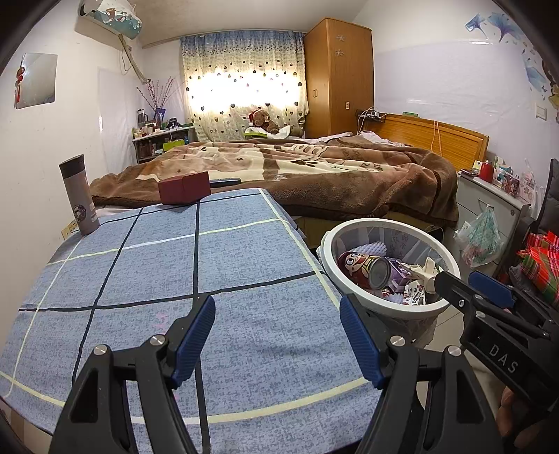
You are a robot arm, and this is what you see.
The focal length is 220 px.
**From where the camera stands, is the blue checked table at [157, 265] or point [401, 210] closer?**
blue checked table at [157, 265]

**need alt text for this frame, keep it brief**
Bedroom with a checked table and a full round tub

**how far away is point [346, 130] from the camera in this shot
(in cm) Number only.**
192.3

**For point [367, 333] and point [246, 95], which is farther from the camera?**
point [246, 95]

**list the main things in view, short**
table, bed, round tub, wardrobe, curtain, gripper

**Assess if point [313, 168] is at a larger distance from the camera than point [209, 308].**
Yes

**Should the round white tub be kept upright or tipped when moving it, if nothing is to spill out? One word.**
upright

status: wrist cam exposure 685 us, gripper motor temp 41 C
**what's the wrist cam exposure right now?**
685 us

